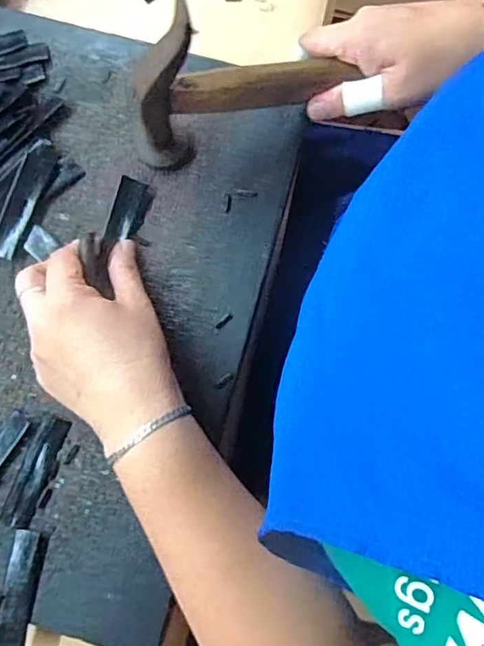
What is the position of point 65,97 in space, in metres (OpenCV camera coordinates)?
(-0.133, -0.172, 0.401)

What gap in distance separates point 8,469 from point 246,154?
268 millimetres

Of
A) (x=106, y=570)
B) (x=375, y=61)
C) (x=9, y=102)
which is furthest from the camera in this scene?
(x=9, y=102)

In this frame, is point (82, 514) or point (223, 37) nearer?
point (82, 514)

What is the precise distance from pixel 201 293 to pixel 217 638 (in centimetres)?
20.3

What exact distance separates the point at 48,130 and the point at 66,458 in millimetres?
235

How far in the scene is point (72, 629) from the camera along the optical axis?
0.358 meters

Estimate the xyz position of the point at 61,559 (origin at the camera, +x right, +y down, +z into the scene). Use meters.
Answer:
(-0.113, 0.148, 0.361)

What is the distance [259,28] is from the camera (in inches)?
16.79

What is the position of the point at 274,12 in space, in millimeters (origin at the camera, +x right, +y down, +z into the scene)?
(27, -259, 425)

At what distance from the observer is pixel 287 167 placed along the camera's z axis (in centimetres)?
38.1

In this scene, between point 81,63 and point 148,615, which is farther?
point 81,63

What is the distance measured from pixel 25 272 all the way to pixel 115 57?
186 millimetres

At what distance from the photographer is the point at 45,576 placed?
1.183 feet

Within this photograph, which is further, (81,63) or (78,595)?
(81,63)

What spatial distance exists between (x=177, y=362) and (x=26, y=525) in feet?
0.455

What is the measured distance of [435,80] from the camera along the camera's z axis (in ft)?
1.039

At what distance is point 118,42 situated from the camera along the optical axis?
408mm

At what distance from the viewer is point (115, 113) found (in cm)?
39.9

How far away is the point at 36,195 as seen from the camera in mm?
387

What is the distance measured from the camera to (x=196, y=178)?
15.26 inches

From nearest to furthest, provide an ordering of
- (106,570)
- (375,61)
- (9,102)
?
(375,61) < (106,570) < (9,102)

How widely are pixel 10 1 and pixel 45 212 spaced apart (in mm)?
204
